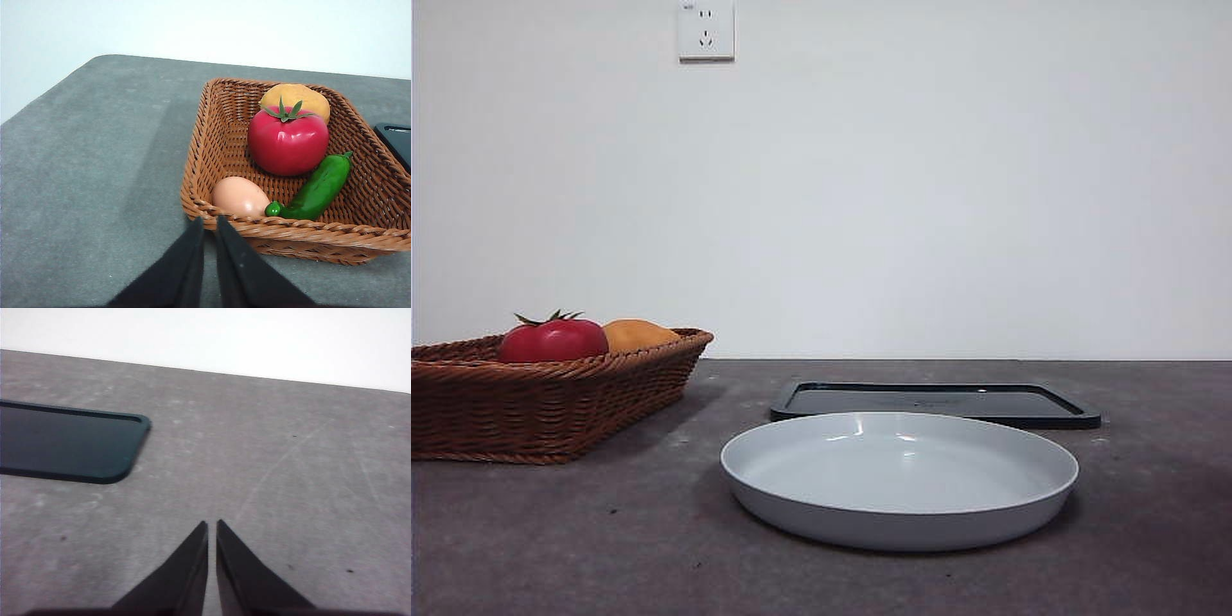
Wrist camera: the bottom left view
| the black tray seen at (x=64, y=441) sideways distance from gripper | 184 millimeters to the left |
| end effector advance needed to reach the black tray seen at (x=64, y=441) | 246 millimeters |
